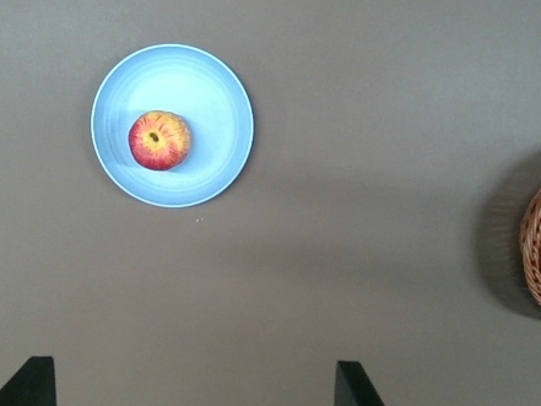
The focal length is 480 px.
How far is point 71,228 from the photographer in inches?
24.09

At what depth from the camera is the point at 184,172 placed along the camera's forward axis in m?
0.607

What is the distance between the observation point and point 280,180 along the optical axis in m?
0.630

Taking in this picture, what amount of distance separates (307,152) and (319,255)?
14.2 cm

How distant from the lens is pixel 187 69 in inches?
22.92

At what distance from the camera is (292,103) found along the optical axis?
61.1 centimetres

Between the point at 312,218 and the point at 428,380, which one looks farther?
the point at 428,380

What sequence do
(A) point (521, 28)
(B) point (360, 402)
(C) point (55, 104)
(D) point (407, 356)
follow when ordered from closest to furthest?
1. (B) point (360, 402)
2. (C) point (55, 104)
3. (A) point (521, 28)
4. (D) point (407, 356)

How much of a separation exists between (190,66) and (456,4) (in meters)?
0.337

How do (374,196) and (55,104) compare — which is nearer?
(55,104)

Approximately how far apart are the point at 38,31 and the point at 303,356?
558 mm

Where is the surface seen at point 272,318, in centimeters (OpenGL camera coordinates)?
(0.3, -16.2, -66.9)

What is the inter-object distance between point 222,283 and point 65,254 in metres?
0.217

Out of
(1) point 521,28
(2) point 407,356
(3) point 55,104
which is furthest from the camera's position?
(2) point 407,356

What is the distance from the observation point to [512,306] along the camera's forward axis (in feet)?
2.307

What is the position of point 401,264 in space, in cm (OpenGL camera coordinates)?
(17.9, -8.5, -67.2)

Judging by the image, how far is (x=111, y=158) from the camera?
1.914 ft

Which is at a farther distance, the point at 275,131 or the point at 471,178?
the point at 471,178

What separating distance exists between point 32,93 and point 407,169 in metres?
0.493

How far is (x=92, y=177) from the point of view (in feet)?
1.974

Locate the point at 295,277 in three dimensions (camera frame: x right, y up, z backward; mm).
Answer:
(33, -103, -660)

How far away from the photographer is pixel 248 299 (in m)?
0.659

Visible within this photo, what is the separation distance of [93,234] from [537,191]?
59.9 centimetres
